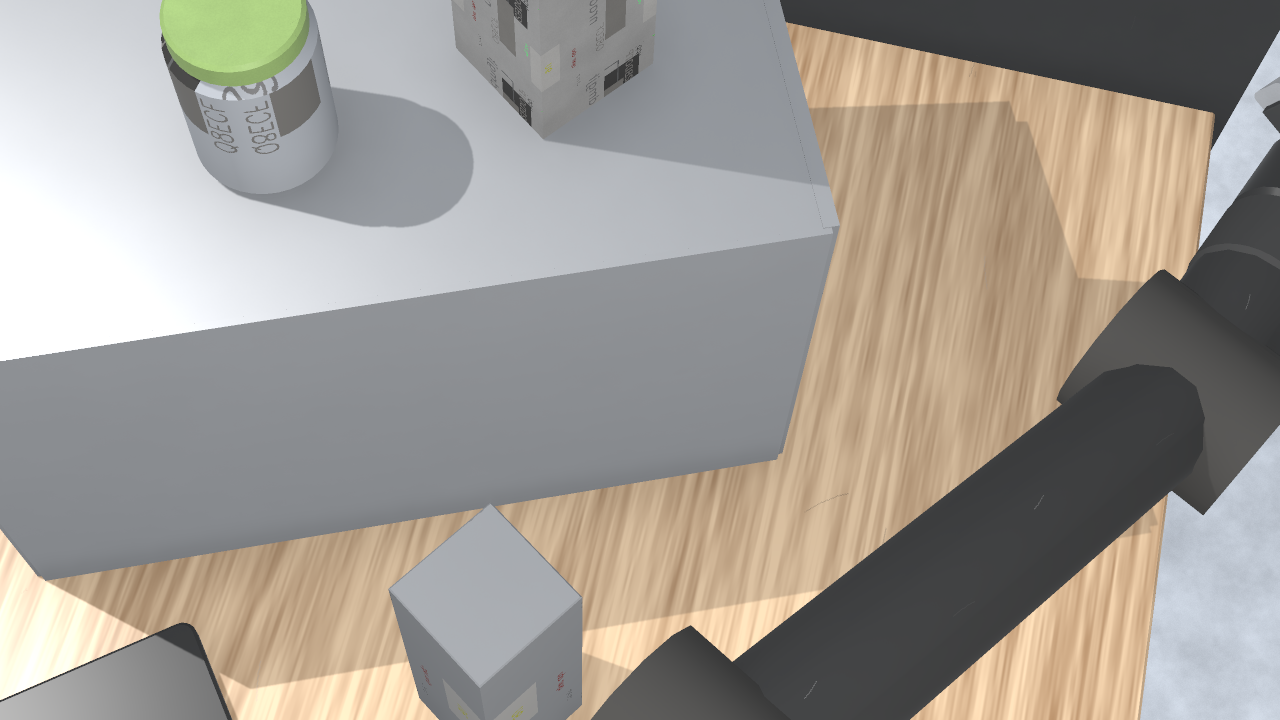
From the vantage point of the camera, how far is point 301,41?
0.847 metres

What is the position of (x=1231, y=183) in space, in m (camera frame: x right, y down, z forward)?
(0.688, -0.205, 2.201)

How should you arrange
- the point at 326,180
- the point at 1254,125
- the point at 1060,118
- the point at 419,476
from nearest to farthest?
1. the point at 326,180
2. the point at 419,476
3. the point at 1060,118
4. the point at 1254,125

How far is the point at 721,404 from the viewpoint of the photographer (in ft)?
3.589

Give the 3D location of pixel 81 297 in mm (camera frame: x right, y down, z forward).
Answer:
(-266, -30, 900)

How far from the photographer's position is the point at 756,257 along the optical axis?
36.82 inches

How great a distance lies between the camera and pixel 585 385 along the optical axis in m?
1.034

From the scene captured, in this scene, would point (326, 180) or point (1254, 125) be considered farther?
point (1254, 125)

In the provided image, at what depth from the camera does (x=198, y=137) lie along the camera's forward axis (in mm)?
893

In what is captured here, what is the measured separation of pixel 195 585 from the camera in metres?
1.144

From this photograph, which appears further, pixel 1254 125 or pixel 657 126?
pixel 1254 125

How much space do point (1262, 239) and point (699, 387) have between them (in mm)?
316

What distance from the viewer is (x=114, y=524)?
1.085 metres

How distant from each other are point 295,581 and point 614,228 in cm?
35.7

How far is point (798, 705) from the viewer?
0.708 metres

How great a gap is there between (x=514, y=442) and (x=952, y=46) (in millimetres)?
453

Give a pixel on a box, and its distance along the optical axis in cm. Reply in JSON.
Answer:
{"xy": [491, 627], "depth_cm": 92.7}

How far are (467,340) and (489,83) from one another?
13.1cm
